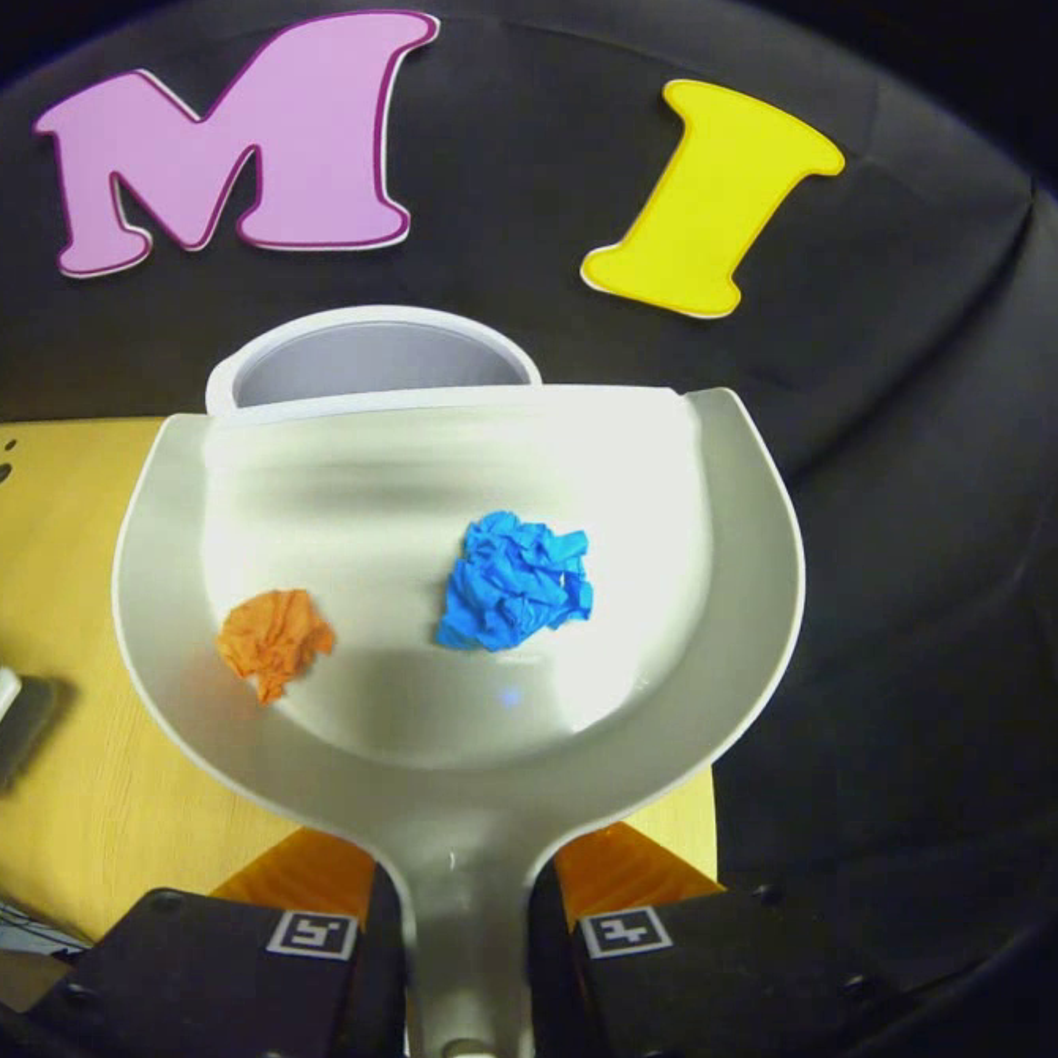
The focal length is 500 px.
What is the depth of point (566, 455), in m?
0.171
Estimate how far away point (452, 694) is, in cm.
16.1
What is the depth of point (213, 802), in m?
0.356
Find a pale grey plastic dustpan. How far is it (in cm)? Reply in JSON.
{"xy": [711, 618], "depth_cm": 15.1}
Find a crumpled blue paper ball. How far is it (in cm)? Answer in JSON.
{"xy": [515, 580], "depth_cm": 16.2}
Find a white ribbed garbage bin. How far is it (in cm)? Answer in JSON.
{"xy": [370, 360], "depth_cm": 38.4}
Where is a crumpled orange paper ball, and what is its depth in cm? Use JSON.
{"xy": [273, 638], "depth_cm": 16.5}
